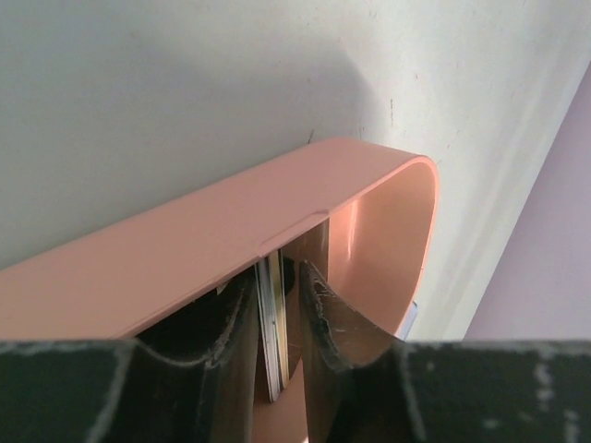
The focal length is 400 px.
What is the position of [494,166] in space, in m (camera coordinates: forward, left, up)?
(0.418, -0.206, 0.057)

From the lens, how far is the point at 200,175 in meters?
0.124

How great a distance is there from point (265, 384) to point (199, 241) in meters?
0.089

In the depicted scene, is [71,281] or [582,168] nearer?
[71,281]

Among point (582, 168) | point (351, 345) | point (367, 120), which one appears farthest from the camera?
point (582, 168)

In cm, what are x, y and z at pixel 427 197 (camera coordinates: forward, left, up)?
(17.5, -5.7, 1.0)

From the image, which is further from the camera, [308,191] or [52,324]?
[308,191]

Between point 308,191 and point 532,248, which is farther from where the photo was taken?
point 532,248

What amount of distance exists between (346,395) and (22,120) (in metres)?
0.084

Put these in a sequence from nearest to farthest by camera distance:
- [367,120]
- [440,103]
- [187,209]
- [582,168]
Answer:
[187,209] → [367,120] → [440,103] → [582,168]

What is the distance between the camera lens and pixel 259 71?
128mm

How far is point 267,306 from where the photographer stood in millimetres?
148

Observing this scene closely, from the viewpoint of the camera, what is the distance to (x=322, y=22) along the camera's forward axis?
143 mm

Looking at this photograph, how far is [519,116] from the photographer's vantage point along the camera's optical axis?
427 mm

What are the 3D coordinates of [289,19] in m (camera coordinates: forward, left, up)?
(0.131, 0.002, 0.067)

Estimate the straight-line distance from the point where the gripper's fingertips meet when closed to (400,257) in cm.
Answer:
7.7

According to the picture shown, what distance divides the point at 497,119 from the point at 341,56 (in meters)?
0.265

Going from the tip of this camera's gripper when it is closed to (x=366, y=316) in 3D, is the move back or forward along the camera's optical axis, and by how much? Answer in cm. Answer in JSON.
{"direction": "forward", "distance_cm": 4.7}

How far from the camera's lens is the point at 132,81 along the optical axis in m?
0.097

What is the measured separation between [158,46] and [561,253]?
2.548 ft

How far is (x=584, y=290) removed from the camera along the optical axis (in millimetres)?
666

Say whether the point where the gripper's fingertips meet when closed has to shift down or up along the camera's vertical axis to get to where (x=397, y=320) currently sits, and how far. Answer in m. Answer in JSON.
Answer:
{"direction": "down", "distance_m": 0.029}

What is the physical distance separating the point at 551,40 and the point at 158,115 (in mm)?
467

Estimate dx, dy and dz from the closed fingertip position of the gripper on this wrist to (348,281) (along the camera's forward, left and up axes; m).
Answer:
(0.060, -0.034, -0.013)

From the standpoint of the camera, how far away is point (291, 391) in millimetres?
171

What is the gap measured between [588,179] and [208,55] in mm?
786

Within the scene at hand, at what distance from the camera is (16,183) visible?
0.278 ft
